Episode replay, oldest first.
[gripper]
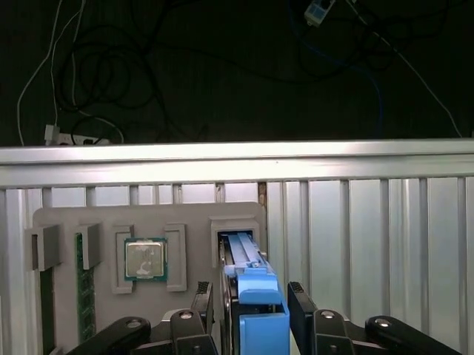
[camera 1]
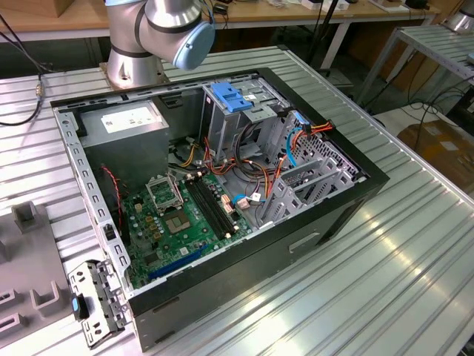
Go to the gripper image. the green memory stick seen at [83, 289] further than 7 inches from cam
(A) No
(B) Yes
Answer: (B) Yes
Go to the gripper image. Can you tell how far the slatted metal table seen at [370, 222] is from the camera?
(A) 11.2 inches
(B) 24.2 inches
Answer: (A) 11.2 inches
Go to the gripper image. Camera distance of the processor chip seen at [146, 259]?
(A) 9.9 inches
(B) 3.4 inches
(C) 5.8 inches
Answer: (A) 9.9 inches
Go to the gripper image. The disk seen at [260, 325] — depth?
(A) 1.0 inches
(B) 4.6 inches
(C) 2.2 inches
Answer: (B) 4.6 inches
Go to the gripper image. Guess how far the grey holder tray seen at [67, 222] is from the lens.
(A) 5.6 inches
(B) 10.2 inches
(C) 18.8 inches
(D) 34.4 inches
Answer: (B) 10.2 inches
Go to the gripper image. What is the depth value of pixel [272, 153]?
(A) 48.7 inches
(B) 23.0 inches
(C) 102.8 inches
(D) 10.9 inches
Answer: (D) 10.9 inches
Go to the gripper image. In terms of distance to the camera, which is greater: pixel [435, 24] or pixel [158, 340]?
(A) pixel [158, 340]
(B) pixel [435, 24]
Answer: (B) pixel [435, 24]
